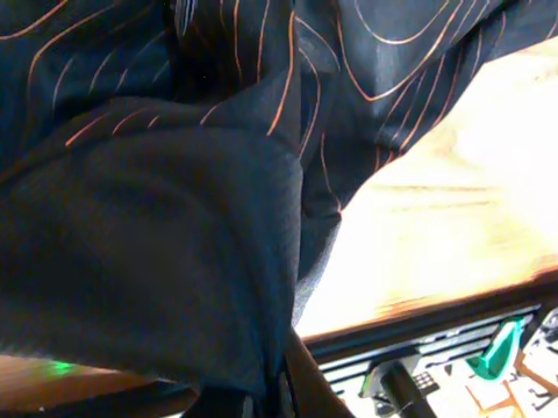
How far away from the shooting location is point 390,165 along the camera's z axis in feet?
0.71

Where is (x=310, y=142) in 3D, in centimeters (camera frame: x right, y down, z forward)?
(1.5, -3.2, 18.2)

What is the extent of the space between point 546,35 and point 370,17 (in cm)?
10.6

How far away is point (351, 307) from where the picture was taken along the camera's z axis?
0.28 meters

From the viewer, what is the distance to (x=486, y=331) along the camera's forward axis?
13.84 inches

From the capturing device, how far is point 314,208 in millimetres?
205

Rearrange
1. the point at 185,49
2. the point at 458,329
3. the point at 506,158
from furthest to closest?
the point at 458,329 → the point at 506,158 → the point at 185,49

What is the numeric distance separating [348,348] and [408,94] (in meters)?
0.20

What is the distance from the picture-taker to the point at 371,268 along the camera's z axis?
0.26m

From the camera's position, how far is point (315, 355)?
29.0 centimetres

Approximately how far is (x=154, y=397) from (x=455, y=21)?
280 mm

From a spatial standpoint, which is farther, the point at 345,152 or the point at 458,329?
the point at 458,329

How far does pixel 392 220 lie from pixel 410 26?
0.388 feet

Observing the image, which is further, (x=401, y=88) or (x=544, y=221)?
(x=544, y=221)

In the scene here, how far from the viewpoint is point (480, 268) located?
31.4 cm

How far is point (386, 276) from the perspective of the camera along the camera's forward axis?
27.5cm

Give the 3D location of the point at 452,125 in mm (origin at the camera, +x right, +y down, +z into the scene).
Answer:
(98, -47, 216)
